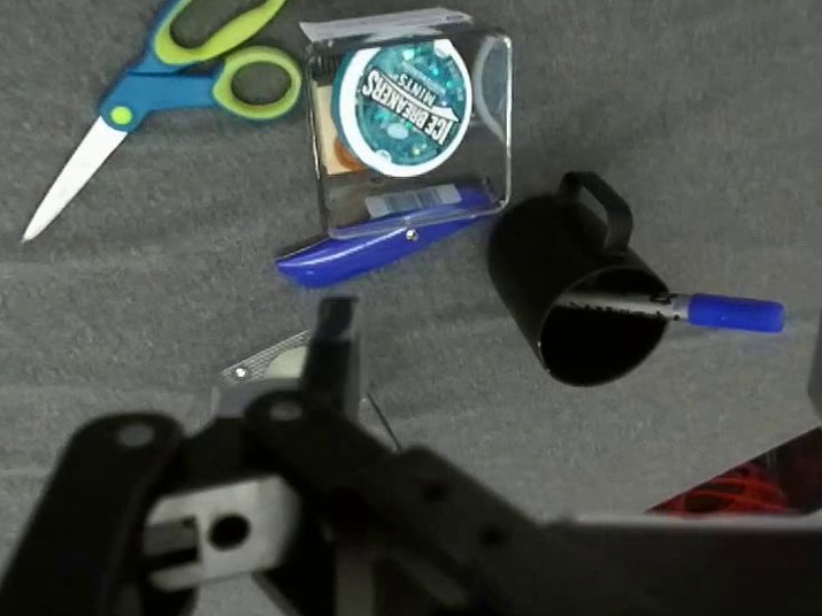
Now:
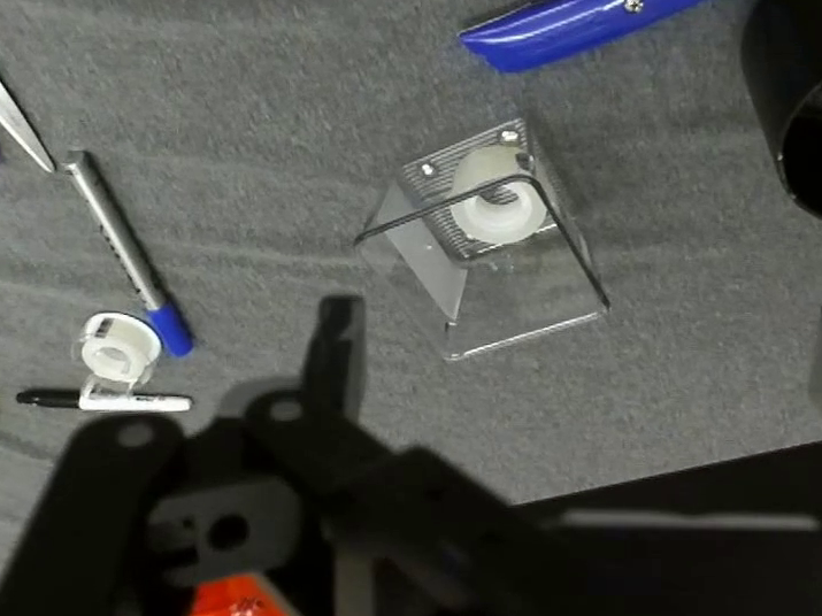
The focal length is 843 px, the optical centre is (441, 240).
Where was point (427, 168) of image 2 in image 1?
[240, 371]
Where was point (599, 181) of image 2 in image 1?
[383, 366]
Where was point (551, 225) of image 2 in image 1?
hidden
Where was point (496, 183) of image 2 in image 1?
hidden
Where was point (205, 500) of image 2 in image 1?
on the gripper
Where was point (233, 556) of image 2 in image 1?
on the gripper
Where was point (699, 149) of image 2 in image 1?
[457, 334]
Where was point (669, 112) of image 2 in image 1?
[435, 308]
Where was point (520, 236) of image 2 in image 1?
hidden
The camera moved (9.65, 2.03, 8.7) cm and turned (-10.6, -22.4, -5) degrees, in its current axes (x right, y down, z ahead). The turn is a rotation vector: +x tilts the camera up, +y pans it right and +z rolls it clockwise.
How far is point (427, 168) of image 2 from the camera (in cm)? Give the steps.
In image 1: (240, 371)
Lens distortion: small
Without the rotation = (240, 371) rotated by (10.6, 22.4, 5) degrees = (572, 208)
Shift in x = 572 - 427 = 145 px
Pixels from centre = 572 - 441 = 131 px
Depth = (focal length × move right - pixels from centre × move ahead) / shift = (843 × 9.65 - 131 × 8.7) / 145 = (8134.95 - 1139.7) / 145 = 6995.25 / 145 = 48.2 cm
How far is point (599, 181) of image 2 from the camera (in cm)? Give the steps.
In image 1: (383, 366)
Lens distortion: small
Without the rotation = (383, 366) rotated by (10.6, 22.4, 5) degrees = (717, 219)
Shift in x = 717 - 599 = 118 px
Pixels from centre = 717 - 441 = 276 px
Depth = (focal length × move right - pixels from centre × move ahead) / shift = (843 × 9.65 - 276 × 8.7) / 118 = (8134.95 - 2401.2) / 118 = 5733.75 / 118 = 48.6 cm
